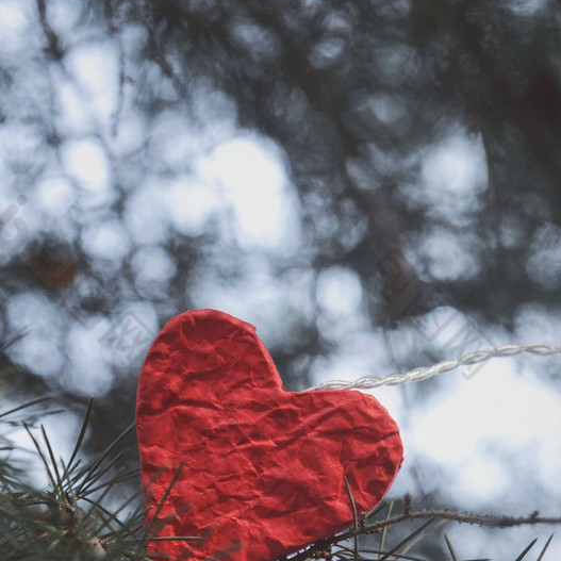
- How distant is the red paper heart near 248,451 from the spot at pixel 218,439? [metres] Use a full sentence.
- Taking depth into account, the spot at pixel 218,439 and the red paper heart near 248,451 are 0.009 m apart.
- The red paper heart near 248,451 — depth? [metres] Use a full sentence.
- From the viewpoint of this photo, the red paper heart near 248,451 is 0.414 m away.
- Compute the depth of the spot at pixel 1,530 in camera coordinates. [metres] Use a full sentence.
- From where the picture was taken, the spot at pixel 1,530 is about 0.366 m away.
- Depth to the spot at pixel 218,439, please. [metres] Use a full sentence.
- The range from the camera to the spot at pixel 218,439 is 0.414 m.
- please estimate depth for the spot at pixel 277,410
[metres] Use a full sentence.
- The depth of the spot at pixel 277,410 is 0.416 m.
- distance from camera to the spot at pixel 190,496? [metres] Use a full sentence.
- The spot at pixel 190,496 has a depth from the camera of 0.407 m.
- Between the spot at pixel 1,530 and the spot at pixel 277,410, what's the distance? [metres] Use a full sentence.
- The segment joining the spot at pixel 1,530 and the spot at pixel 277,410 has a length of 0.091 m.
